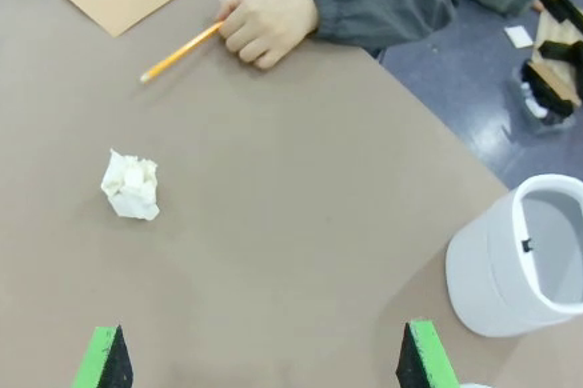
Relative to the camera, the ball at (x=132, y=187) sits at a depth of 0.447 m.
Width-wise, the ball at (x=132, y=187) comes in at 0.054 m.
